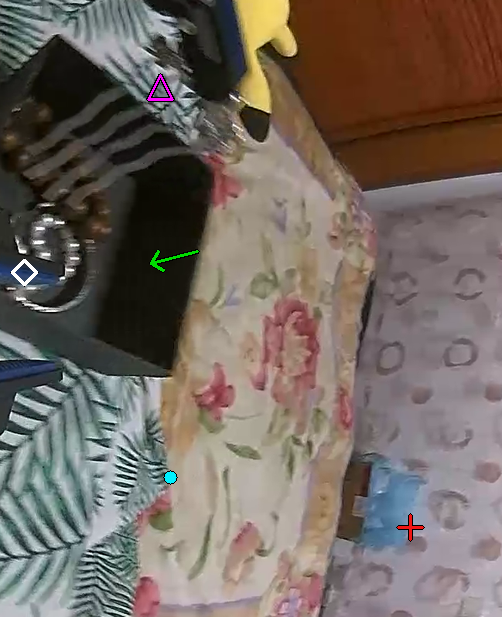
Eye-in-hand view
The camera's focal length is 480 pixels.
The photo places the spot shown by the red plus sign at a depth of 171.2 cm.
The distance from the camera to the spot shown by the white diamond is 9.7 cm.
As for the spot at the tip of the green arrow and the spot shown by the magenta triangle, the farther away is the spot shown by the magenta triangle.
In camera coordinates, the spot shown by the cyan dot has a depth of 70.3 cm.
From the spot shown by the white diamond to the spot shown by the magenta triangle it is 28.4 cm.
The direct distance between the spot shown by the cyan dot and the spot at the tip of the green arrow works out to 52.8 cm.
